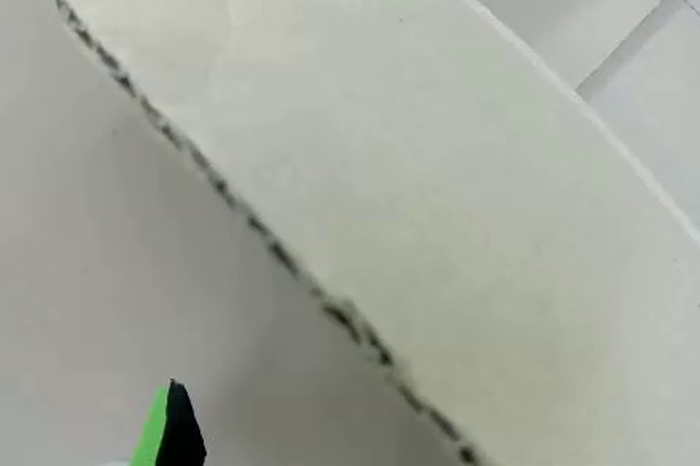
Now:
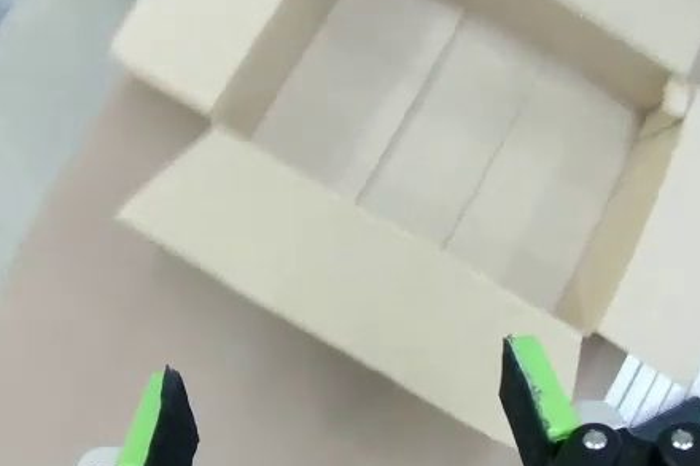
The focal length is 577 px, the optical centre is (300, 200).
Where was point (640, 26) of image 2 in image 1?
out of view
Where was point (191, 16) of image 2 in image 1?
out of view
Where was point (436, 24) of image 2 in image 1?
out of view
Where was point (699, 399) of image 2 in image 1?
out of view
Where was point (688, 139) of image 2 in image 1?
out of view
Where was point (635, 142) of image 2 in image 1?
out of view
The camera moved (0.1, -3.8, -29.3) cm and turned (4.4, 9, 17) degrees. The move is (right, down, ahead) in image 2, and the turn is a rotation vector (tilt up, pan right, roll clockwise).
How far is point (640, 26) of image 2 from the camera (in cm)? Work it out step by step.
In image 1: out of view, so can't triangulate
Estimated depth ≈ 44.1 cm
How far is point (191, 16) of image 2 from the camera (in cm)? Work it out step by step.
In image 1: out of view, so can't triangulate
Estimated depth ≈ 47.7 cm
